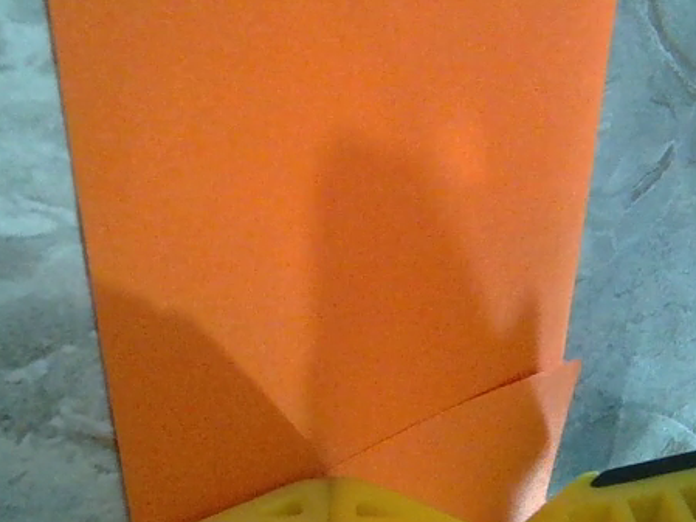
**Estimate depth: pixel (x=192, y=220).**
6.5 centimeters

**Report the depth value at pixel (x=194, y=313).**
6.8 centimeters

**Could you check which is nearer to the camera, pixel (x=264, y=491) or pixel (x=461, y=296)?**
pixel (x=264, y=491)

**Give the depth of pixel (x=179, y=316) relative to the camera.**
6.6 centimeters

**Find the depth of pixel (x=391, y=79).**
8.1 centimeters

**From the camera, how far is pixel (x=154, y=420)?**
6.7 centimeters

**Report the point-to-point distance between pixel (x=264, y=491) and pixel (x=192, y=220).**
4.0 centimeters

